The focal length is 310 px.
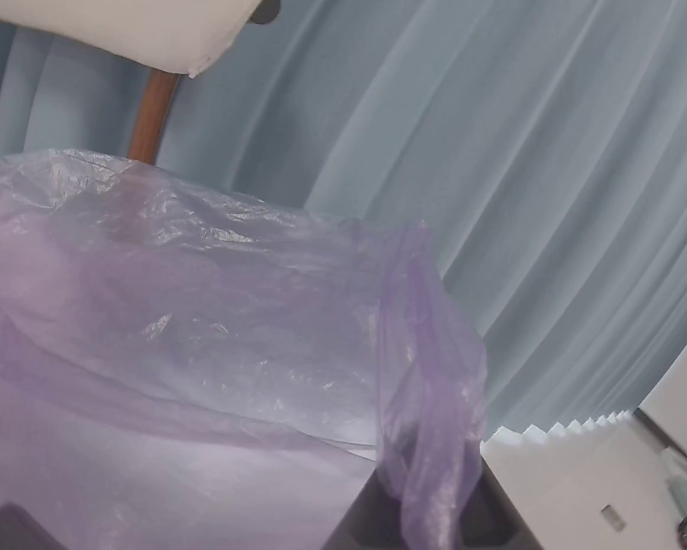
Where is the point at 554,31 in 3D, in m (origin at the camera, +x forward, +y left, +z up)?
(0.286, -0.273, 0.351)

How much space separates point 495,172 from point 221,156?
36.2 cm

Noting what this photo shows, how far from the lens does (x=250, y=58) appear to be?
306mm

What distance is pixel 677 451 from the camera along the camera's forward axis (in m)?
1.092

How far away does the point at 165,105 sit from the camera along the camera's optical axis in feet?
0.892

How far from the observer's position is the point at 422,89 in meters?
0.355

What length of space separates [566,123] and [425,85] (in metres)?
0.278

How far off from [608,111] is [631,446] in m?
1.902

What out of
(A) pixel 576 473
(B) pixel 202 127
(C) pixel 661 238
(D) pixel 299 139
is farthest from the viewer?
(A) pixel 576 473

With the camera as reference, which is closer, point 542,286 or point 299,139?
point 299,139

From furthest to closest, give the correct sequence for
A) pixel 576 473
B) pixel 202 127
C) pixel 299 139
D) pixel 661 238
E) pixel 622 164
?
1. pixel 576 473
2. pixel 661 238
3. pixel 622 164
4. pixel 299 139
5. pixel 202 127

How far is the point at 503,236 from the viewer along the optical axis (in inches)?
19.11

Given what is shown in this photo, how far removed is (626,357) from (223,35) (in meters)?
1.565

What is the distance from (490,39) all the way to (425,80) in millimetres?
128

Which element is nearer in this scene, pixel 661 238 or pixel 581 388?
pixel 661 238

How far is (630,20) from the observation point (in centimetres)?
28.8

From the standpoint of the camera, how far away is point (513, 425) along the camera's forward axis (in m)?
0.939

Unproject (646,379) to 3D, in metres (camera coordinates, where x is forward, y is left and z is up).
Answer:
(1.190, -1.769, -0.671)

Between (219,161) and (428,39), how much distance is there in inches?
11.69

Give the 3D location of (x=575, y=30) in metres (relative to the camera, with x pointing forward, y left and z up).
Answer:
(0.271, -0.304, 0.355)

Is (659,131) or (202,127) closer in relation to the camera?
(202,127)

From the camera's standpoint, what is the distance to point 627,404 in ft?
4.238

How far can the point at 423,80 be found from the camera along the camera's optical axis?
1.131ft
